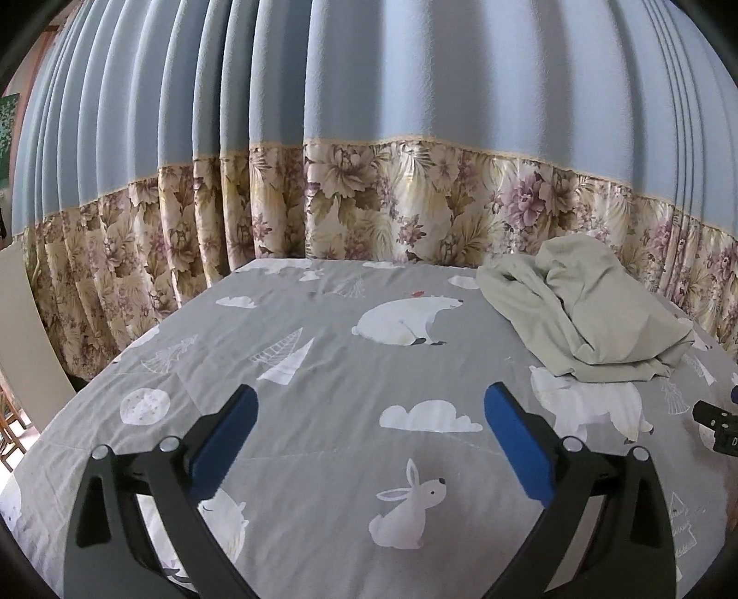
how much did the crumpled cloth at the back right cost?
Can't tell from the photo.
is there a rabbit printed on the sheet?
Yes, there's a rabbit printed on it.
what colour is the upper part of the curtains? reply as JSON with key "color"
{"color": "light blue"}
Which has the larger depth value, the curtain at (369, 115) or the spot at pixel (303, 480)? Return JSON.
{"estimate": "curtain at (369, 115)"}
